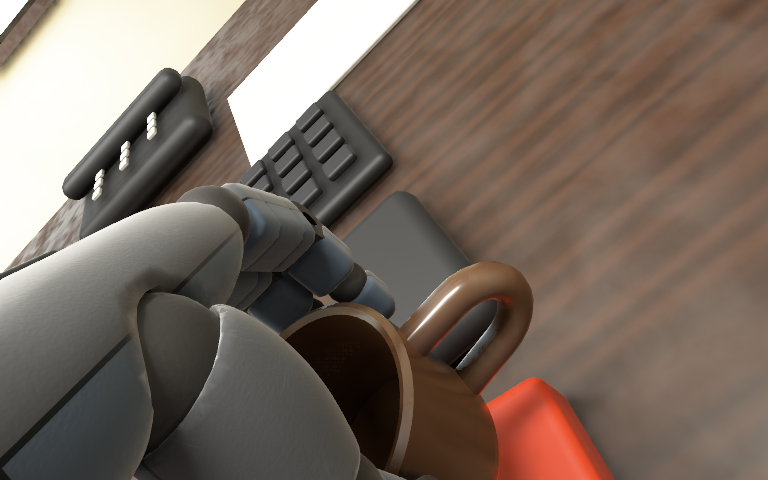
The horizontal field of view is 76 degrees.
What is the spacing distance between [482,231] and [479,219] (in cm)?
1.0

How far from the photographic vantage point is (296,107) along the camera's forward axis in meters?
0.545

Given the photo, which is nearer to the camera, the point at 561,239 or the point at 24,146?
the point at 561,239

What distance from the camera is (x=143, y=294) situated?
0.228ft

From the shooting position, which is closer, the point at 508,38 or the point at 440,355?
the point at 440,355

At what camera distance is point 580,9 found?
1.157ft

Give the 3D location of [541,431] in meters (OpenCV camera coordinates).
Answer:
(0.062, 0.075, 0.193)

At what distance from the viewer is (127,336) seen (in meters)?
0.061

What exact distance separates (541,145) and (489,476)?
223mm

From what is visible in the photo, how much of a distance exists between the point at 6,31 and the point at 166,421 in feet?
6.948

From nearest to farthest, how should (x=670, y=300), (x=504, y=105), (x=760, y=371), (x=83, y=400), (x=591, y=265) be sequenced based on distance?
(x=83, y=400) < (x=760, y=371) < (x=670, y=300) < (x=591, y=265) < (x=504, y=105)

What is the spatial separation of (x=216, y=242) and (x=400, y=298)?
7.75 inches

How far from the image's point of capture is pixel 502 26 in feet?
1.312

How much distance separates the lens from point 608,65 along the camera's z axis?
0.311 m

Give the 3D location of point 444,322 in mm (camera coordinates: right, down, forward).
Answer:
(17, 23, 134)

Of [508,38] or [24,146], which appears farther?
[24,146]

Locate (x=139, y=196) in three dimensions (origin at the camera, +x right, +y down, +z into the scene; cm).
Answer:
(-33.7, -6.0, 67.8)

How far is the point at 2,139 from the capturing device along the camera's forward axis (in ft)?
5.931

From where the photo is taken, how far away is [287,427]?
71mm

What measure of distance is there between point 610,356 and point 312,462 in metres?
0.191

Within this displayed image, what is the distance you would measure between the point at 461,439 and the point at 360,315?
0.143 feet

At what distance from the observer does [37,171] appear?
191.2 centimetres

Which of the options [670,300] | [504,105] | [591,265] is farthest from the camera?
[504,105]
